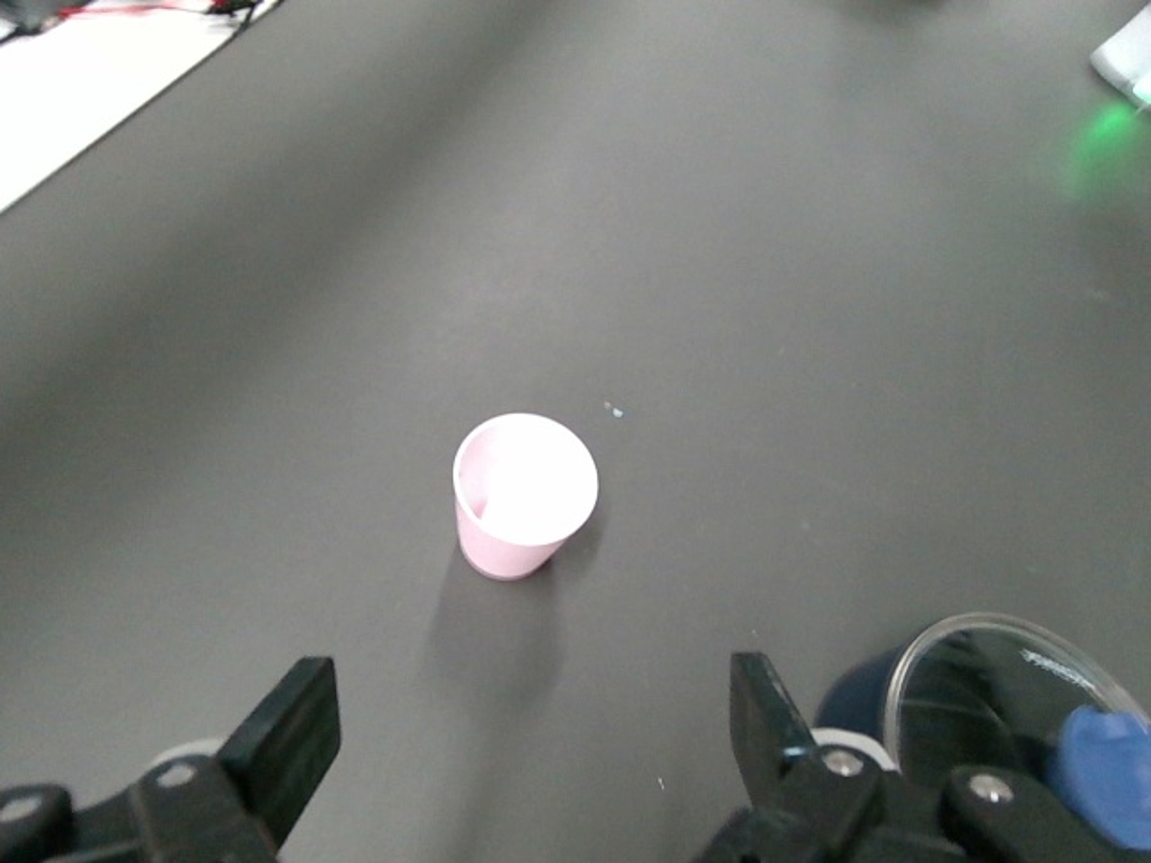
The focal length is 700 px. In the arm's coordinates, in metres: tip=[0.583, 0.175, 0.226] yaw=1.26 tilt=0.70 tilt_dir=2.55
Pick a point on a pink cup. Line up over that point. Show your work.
Pink cup: pixel (526, 477)
Where the gripper would land: (466, 801)
Error right in the image ≈ 0.019 m
Error up in the image ≈ 0.169 m
Image right, in the arm's axes = (cos(yaw), sin(yaw)) = (cos(1.26), sin(1.26)) = (0.306, 0.952)
Image up, in the arm's axes = (-sin(yaw), cos(yaw)) = (-0.952, 0.306)
Move = error right × image right + error up × image up = 0.019 × (0.306, 0.952) + 0.169 × (-0.952, 0.306) = (-0.155, 0.070) m
Target = tip + move = (0.583, 0.175) + (-0.155, 0.070) = (0.428, 0.245) m
Distance to move = √((-0.155)² + 0.070²) = 0.170 m
Lined up before the move (within 0.02 m)? 0.170 ≥ 0.02, so no
